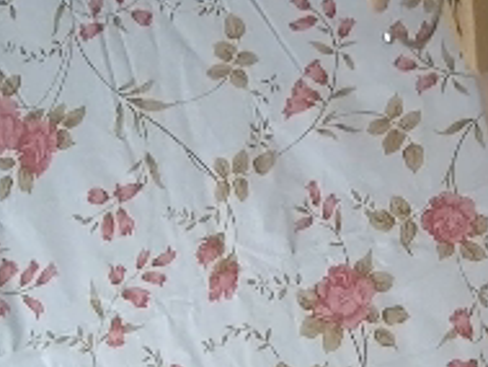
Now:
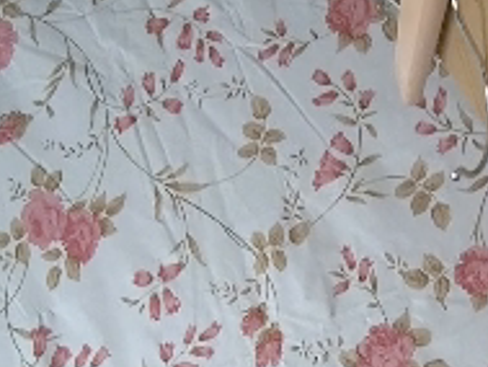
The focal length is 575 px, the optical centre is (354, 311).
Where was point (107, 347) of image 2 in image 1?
[55, 265]
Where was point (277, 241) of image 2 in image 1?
[241, 169]
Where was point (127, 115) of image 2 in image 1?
[94, 22]
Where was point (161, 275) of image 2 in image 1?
[117, 194]
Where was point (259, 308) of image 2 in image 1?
[216, 238]
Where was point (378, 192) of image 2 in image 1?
[350, 127]
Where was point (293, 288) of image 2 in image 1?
[253, 219]
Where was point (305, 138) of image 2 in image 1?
[279, 63]
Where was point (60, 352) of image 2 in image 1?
[6, 266]
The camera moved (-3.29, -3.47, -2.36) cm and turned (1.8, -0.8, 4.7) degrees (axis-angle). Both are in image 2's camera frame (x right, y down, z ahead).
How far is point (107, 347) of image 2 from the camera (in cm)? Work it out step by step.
Same point in image 1: (55, 265)
Lens distortion: small
With the camera's turn undone = (55, 265) rotated by (-1.8, 0.8, -4.7) degrees = (64, 307)
Shift in x = 64 - 107 = -43 px
Pixels from centre = 64 - 354 = -290 px
Depth = (focal length × move right - pixels from centre × move ahead) / shift = (575 × (-3.29) - (-290) × (-2.36)) / (-43) = (-1891.75 - 684.4) / (-43) = -2576.15 / (-43) = 59.9 cm
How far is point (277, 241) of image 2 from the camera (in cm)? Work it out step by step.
Same point in image 1: (241, 169)
Lens distortion: small, but non-square pixels can throw off triangulation
Depth ≈ 59.0 cm
